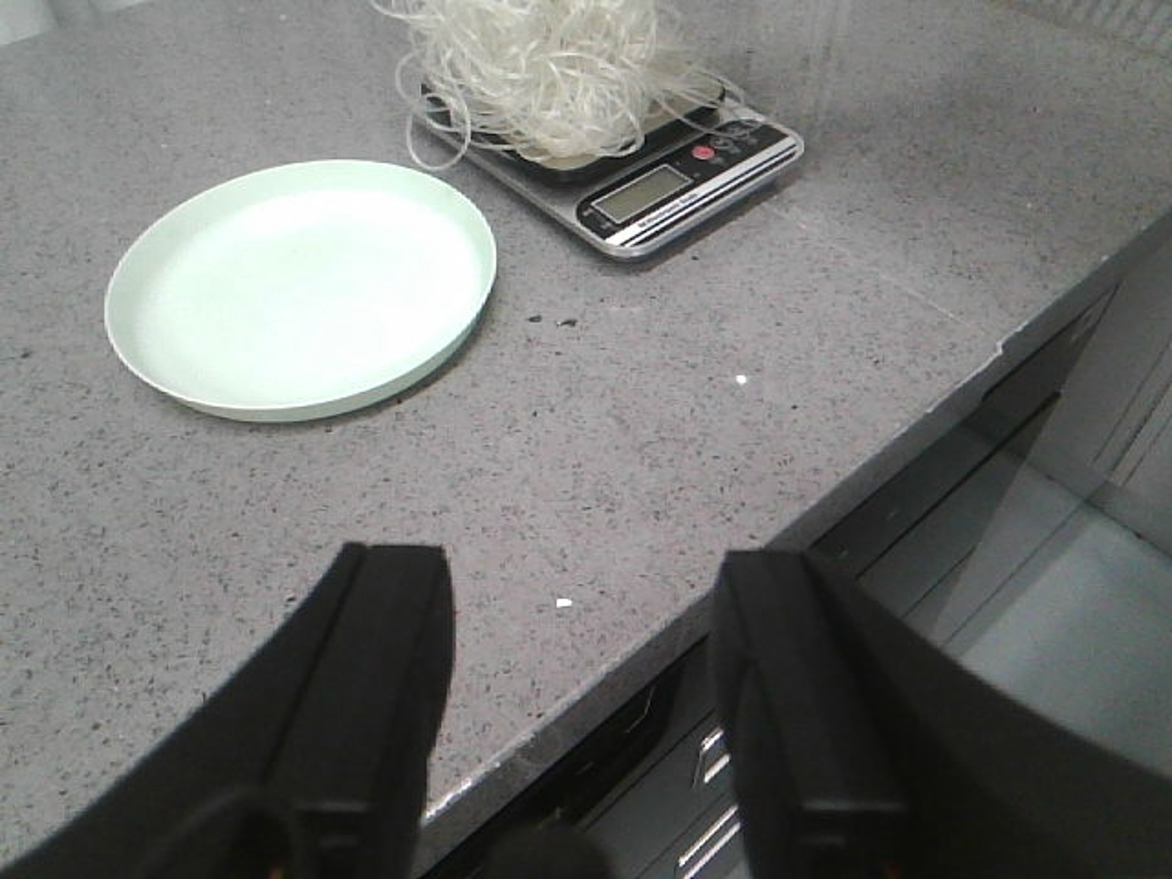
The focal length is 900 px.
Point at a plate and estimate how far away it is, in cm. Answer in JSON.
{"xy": [306, 288], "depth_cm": 45.2}
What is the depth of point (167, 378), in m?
0.399
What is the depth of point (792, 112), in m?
0.565
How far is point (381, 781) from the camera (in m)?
0.078
